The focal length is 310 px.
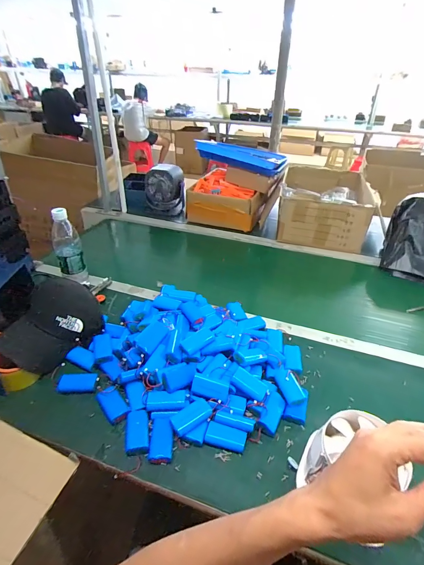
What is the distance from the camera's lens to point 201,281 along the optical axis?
1388mm

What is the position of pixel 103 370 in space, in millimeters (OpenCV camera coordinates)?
(-216, 175, 629)

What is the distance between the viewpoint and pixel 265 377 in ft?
2.059

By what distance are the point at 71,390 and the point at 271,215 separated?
3.335 feet

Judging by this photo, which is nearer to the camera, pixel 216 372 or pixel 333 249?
pixel 216 372

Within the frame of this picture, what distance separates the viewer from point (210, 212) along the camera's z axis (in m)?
1.204

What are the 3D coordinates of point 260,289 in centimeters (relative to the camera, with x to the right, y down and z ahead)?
(21.2, 2.9, 135.5)

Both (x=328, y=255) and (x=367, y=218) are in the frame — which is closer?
(x=367, y=218)

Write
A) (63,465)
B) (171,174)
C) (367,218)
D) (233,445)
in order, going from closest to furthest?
(63,465), (233,445), (367,218), (171,174)

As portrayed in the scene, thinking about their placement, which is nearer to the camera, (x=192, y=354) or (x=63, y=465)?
(x=63, y=465)

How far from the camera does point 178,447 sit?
51.1 centimetres

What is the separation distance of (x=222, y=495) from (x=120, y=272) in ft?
3.743

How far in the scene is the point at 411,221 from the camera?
0.943 m

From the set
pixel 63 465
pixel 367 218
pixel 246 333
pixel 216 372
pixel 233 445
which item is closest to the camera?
pixel 63 465

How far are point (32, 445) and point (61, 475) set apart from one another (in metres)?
0.058

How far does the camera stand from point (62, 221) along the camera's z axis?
0.755 m

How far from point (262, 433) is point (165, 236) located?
95.2cm

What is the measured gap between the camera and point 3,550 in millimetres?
377

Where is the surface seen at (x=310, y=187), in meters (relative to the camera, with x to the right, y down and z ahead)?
(0.437, -0.425, 1.380)

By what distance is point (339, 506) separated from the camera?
0.243 metres

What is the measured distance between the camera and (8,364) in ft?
1.940

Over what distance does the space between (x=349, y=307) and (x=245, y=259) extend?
0.455 m

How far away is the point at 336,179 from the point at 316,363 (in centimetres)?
96.0
